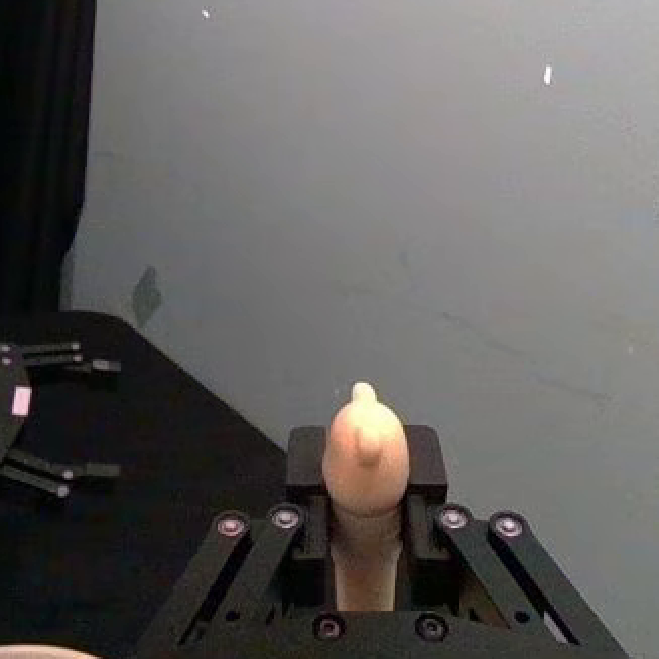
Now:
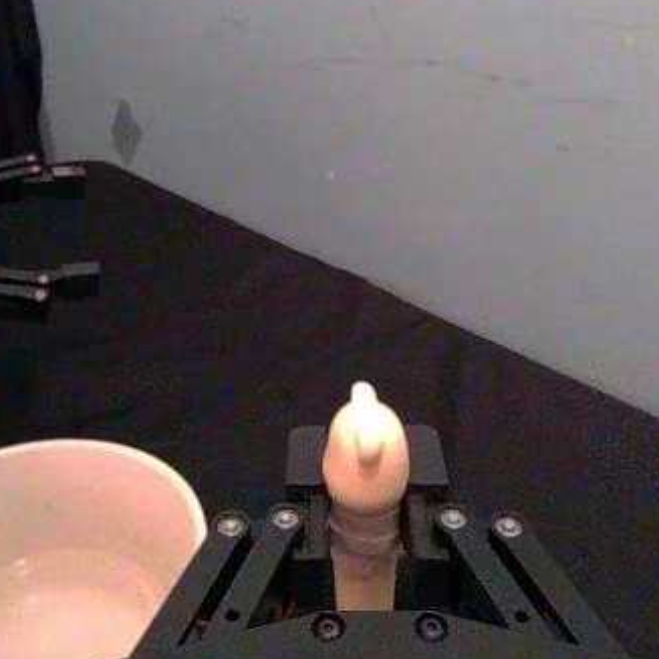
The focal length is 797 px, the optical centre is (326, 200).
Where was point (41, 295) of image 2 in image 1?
[63, 490]
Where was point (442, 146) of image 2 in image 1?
[446, 395]
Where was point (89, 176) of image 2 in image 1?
[103, 331]
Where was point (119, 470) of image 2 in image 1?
out of view
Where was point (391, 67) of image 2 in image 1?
[412, 311]
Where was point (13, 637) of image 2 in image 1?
out of view
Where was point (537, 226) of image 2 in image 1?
[523, 494]
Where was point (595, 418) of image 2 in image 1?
out of view
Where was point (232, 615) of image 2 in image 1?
on the gripper
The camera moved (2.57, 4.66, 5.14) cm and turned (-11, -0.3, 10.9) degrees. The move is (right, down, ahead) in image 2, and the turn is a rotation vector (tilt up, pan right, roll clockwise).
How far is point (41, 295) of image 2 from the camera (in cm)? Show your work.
Same point in image 1: (63, 490)
Lens distortion: small
Corrected for the turn = (63, 490) rotated by (11, 0.3, -10.9) degrees = (124, 367)
Disparity in x = 124 − 41 = 83 px
Pixels from centre = 124 − 326 = -202 px
Depth = (focal length × move right − pixels from centre × move ahead) / disparity = (797 × 2.57 − (-202) × 5.14) / 83 = (2048.29 − (-1038.28)) / 83 = 3086.57 / 83 = 37.2 cm
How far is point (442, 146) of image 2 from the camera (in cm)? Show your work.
Same point in image 1: (446, 395)
Lens distortion: small
Corrected for the turn = (446, 395) rotated by (11, 0.3, -10.9) degrees = (467, 214)
Disparity in y = 214 − 146 = 68 px
Pixels from centre = 214 − 200 = 14 px
Depth = (focal length × move down − pixels from centre × move ahead) / disparity = (797 × 4.66 − 14 × 5.14) / 68 = (3714.02 − 71.96) / 68 = 3642.06 / 68 = 53.6 cm
